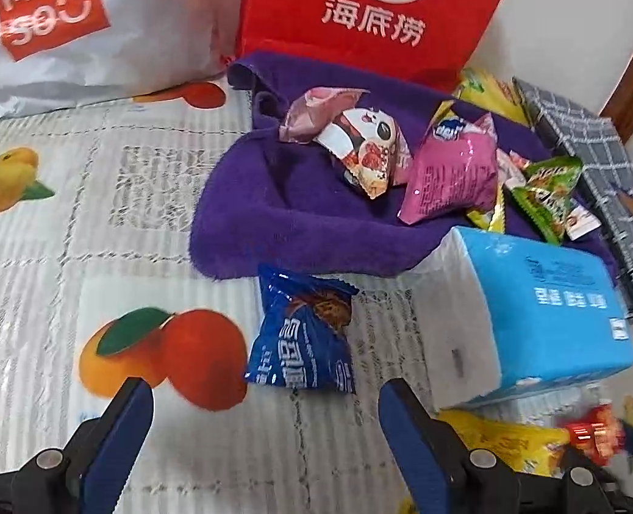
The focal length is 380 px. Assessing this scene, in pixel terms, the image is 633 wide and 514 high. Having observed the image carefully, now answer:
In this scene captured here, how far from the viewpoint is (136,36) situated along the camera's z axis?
22.4 centimetres

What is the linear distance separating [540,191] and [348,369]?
24.0cm

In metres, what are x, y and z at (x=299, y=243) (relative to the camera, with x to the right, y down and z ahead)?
(-0.008, -0.007, 0.191)

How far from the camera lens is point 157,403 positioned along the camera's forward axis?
0.147 metres

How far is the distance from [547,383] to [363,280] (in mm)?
124

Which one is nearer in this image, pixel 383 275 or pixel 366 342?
pixel 366 342

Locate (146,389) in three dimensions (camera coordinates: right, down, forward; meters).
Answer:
(-0.050, 0.040, 0.099)

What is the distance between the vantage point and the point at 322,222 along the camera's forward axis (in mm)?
189

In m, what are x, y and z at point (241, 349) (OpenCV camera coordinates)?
(-0.036, 0.045, 0.176)

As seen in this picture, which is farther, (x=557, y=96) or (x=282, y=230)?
(x=557, y=96)

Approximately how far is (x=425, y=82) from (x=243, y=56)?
7.19 inches

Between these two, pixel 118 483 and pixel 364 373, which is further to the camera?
pixel 364 373

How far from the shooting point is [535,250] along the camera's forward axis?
0.632ft

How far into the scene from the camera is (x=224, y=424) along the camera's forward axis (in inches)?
5.98

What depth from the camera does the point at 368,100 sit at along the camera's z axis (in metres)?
0.339

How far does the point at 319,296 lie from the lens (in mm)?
190

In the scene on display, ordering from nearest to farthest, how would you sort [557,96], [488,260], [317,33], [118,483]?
[118,483] → [488,260] → [317,33] → [557,96]

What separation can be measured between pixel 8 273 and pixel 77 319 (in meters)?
0.058

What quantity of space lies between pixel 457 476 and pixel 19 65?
13.88 inches

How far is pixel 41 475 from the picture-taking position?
5.3cm

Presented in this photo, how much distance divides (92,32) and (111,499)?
0.288m

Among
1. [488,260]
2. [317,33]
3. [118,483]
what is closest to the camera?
[118,483]

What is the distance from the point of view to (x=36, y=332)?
146 millimetres
